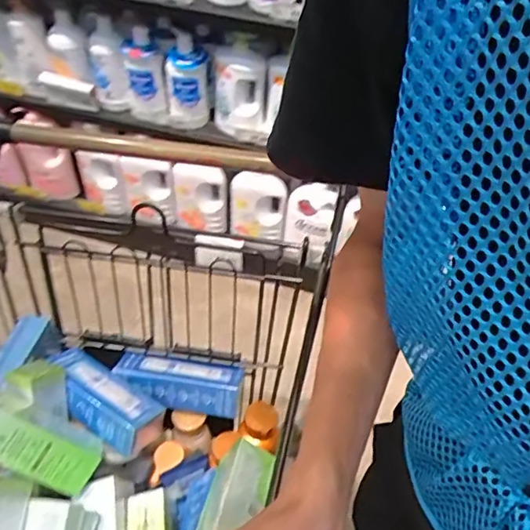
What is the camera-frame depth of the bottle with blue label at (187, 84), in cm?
135.7
